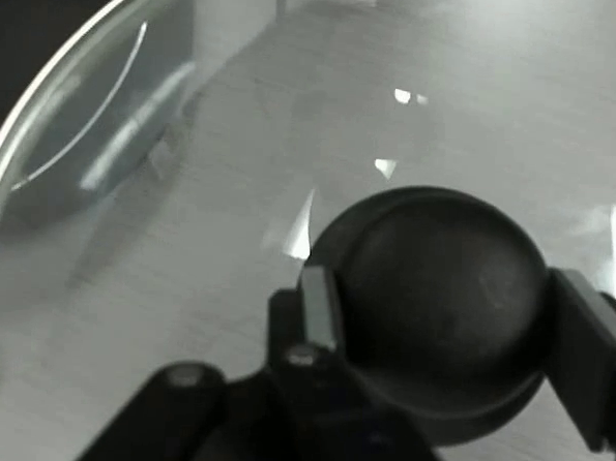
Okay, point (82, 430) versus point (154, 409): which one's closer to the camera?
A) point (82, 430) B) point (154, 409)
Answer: B)
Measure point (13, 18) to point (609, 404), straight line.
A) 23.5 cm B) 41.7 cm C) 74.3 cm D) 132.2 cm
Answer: B)
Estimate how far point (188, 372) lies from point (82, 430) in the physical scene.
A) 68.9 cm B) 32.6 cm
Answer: B)
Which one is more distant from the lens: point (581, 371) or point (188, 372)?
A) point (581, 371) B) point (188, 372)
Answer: A)
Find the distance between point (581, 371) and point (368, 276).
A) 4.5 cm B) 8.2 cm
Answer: A)
